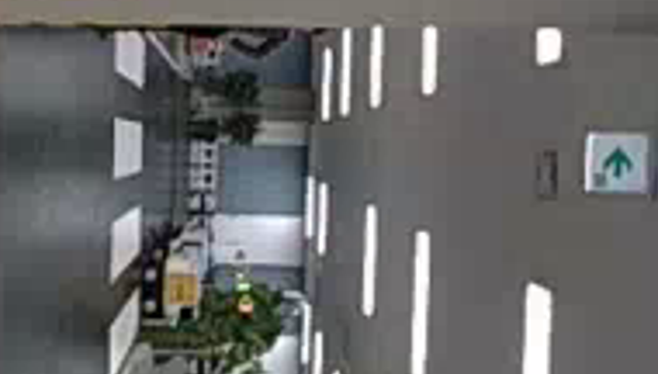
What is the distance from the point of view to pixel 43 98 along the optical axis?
3.974 metres

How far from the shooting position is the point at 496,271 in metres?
4.898

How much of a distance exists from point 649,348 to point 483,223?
2.004 m

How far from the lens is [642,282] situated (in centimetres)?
326.8

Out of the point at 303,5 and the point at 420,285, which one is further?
the point at 420,285

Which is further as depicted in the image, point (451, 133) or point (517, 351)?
point (451, 133)

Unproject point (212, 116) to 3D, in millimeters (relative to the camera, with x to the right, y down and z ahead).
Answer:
(-1884, -1143, 11939)

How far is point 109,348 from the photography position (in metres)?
6.409

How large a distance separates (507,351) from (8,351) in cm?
284.8

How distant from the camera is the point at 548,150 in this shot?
4.149m

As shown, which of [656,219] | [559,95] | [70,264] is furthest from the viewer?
[70,264]

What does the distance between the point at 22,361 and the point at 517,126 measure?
3.084 m

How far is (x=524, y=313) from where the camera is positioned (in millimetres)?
4434

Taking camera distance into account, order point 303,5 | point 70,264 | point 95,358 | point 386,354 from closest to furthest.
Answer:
point 303,5 < point 70,264 < point 95,358 < point 386,354

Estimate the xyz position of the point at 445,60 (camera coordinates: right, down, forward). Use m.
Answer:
(0.879, -1.004, 6.174)

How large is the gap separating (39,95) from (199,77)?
8.109 m

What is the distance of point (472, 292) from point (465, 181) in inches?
30.79

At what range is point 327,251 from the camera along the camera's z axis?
11419 mm

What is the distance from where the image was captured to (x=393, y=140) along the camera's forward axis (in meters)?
7.876

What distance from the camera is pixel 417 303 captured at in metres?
6.623

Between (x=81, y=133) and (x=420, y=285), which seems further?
(x=420, y=285)

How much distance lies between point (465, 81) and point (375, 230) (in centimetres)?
326.0

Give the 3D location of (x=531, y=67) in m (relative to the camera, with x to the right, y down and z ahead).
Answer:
(1.085, -0.665, 4.401)
